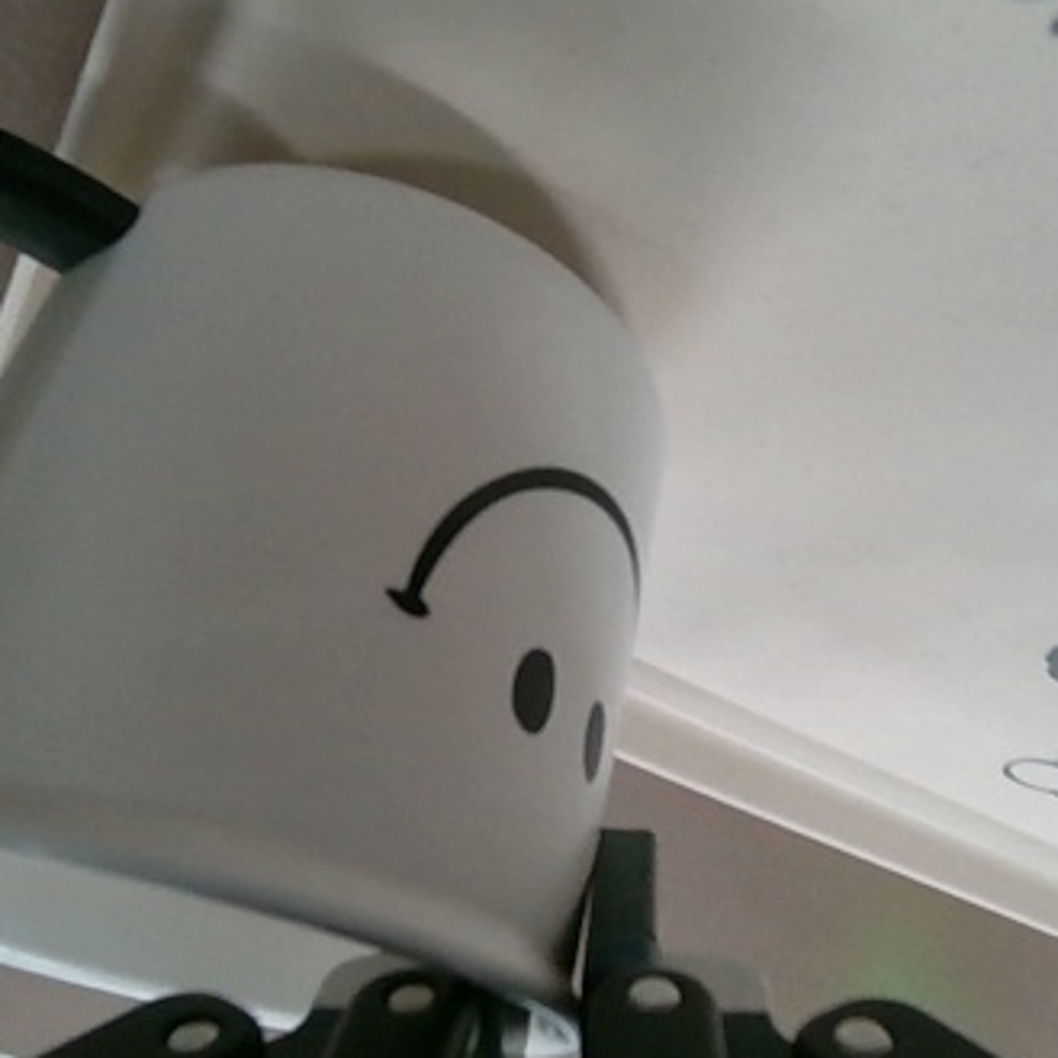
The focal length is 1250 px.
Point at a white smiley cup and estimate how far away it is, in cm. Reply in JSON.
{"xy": [226, 693], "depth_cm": 10.4}
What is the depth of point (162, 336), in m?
0.126
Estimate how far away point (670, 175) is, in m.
0.164
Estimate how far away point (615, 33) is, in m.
0.149
